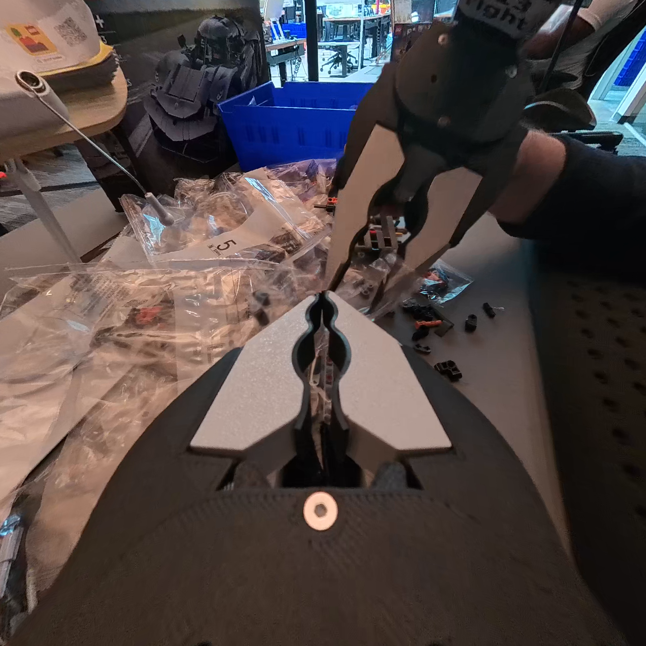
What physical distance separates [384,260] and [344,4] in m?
6.010

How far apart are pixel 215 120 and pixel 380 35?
631.0 centimetres

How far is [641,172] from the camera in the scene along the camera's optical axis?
0.220 m

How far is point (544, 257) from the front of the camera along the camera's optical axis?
0.286m

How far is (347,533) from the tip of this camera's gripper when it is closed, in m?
0.117

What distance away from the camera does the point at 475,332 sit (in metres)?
0.251

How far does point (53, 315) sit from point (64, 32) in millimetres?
200

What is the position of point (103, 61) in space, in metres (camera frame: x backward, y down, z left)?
(-0.178, -0.172, 0.144)

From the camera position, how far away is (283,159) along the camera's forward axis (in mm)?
475

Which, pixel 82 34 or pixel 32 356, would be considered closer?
pixel 82 34

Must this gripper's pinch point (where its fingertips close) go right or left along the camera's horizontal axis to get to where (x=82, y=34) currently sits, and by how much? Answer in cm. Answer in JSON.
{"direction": "left", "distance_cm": 15.0}

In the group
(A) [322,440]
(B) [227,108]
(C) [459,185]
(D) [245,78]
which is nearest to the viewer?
(C) [459,185]

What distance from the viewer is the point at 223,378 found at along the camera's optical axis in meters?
0.082

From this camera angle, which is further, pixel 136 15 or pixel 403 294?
pixel 136 15

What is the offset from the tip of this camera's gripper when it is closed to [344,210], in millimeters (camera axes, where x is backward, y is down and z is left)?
(-10, -51, -13)

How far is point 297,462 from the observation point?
0.581 feet

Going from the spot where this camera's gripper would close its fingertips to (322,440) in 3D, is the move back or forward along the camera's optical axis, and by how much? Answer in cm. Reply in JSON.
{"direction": "forward", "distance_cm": 3.3}

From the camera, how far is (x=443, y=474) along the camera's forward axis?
0.058m

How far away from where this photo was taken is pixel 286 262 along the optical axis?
295 mm

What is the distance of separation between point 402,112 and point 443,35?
4.1 centimetres

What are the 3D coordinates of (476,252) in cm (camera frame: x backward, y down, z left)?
(-33.0, -8.6, -18.7)

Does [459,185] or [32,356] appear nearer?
[459,185]

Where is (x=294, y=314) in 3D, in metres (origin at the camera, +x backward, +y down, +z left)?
(-0.113, -0.003, 0.012)

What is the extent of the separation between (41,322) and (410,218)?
0.323m

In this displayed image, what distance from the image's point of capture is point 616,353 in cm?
20.7

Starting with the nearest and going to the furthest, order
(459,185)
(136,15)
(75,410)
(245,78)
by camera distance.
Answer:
(459,185) → (75,410) → (136,15) → (245,78)

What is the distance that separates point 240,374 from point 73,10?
0.842 feet
